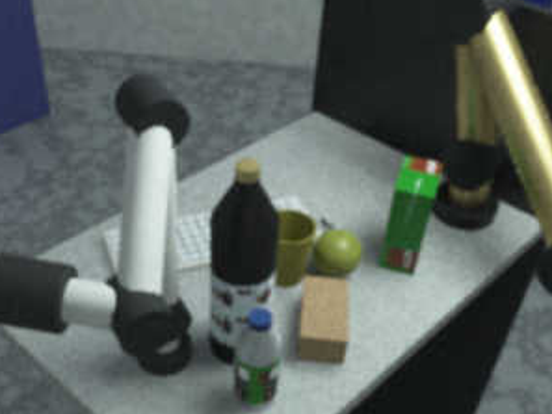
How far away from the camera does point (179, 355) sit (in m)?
0.960

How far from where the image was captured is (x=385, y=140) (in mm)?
1498

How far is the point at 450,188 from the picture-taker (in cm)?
129.5

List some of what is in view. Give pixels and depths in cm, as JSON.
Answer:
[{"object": "bottle", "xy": [257, 362], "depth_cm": 87.6}, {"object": "box", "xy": [409, 214], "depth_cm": 111.3}, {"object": "cup", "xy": [298, 251], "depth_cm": 108.0}]

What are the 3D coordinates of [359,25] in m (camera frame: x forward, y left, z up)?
(1.428, -0.159, 0.348)

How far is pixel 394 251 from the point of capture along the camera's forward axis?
1.161 m

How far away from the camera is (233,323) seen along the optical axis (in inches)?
37.22

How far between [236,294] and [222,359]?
5.39 inches

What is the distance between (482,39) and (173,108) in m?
0.578

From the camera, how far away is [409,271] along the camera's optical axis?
1.175 m

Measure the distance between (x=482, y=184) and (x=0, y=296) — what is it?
0.830 metres

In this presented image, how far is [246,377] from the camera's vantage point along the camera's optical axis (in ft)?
2.945

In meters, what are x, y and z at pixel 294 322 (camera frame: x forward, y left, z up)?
(1.075, -0.028, -0.176)

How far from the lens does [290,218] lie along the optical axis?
3.733ft

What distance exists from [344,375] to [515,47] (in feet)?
1.810
